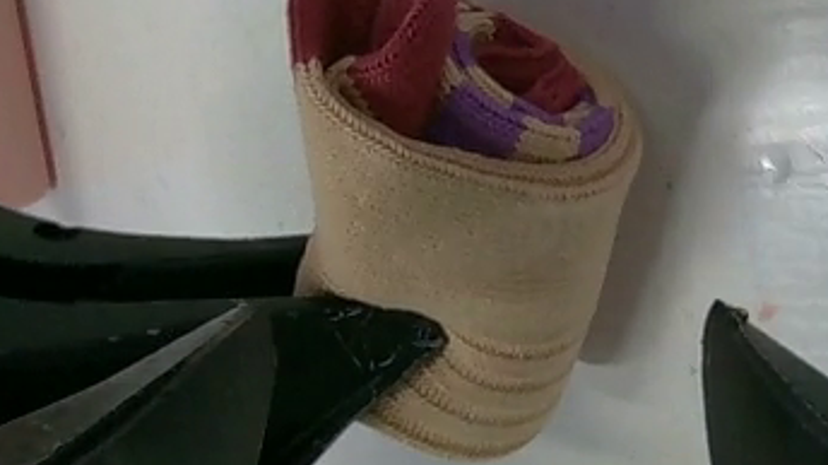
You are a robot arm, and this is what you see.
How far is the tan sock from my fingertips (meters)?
The separation between the fingertips and the tan sock measures 0.02 metres.
